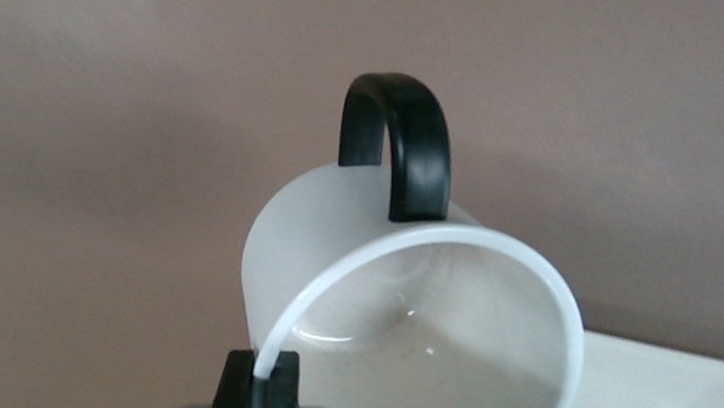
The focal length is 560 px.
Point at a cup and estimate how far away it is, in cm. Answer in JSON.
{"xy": [428, 323], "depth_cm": 22.5}
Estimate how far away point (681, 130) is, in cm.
42.6
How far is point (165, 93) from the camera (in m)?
0.432
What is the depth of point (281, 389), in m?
0.137
